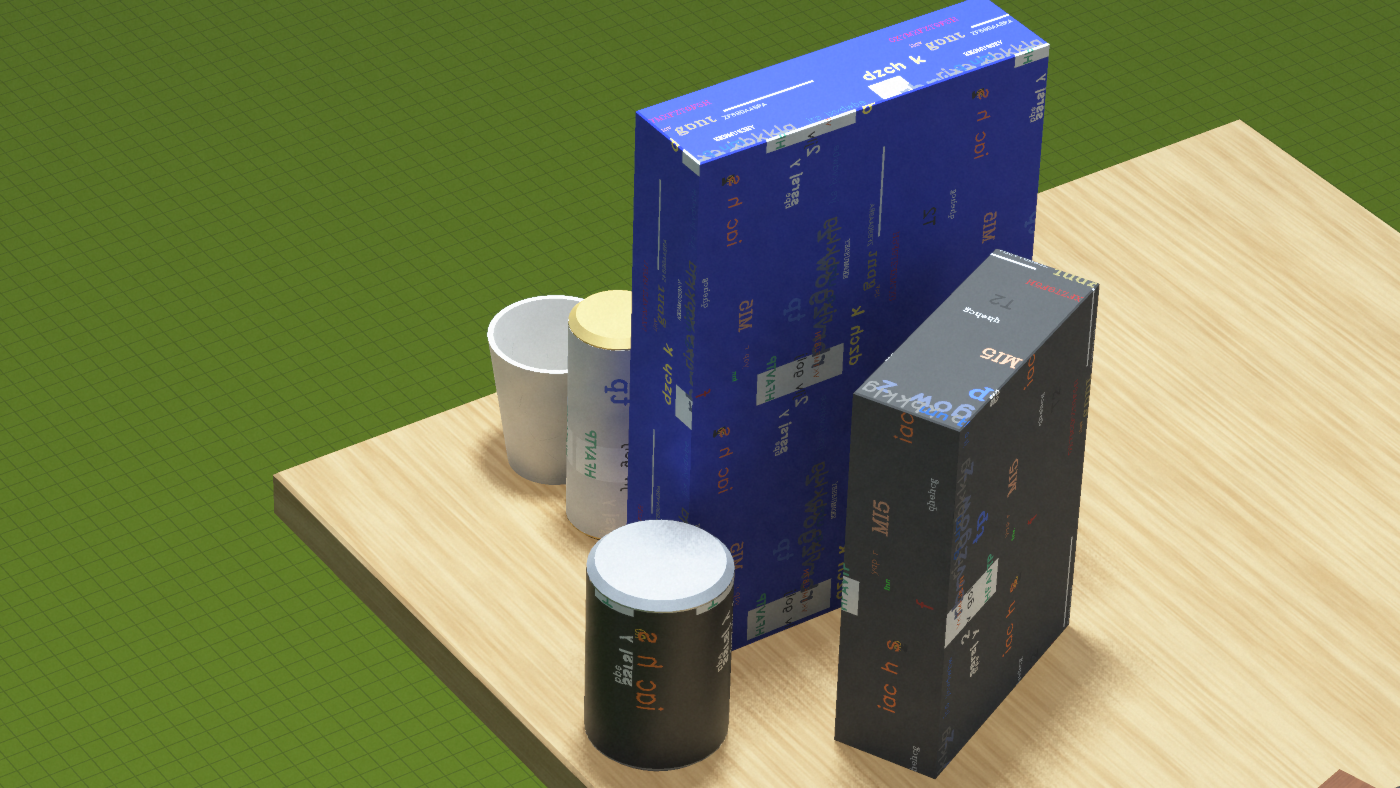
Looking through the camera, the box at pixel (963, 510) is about 2.35 m away.
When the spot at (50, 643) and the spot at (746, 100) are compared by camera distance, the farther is the spot at (50, 643).
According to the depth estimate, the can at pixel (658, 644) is 2.38 m from the camera.
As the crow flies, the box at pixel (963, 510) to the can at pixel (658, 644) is 0.17 m.
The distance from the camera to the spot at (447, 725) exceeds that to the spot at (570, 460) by 1.37 m.
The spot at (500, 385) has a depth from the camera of 2.61 m.
